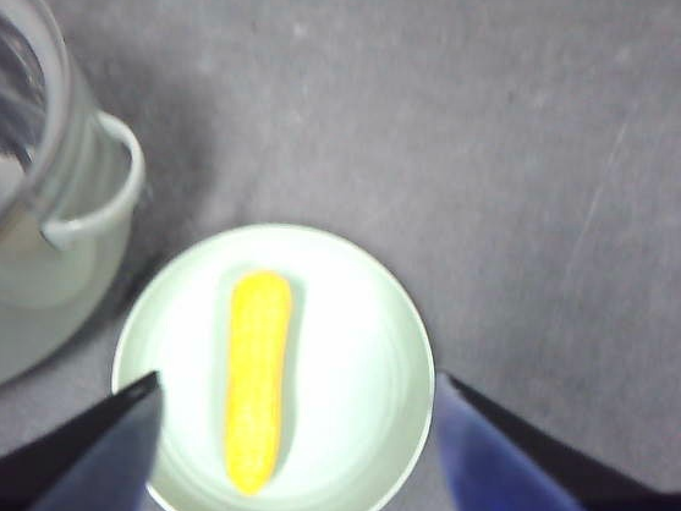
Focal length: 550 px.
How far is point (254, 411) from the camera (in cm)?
32.1
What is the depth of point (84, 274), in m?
0.319
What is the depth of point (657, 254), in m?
0.412
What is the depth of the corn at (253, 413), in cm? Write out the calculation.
True size ≈ 13.5 cm
Opposite edges: (247, 494), (264, 270)
Size in pixels = √((264 - 247)² + (494 - 270)²) = 225 px
Depth = focal length × true size / size in pixels = 550 × 13.5 / 225 = 33.0 cm
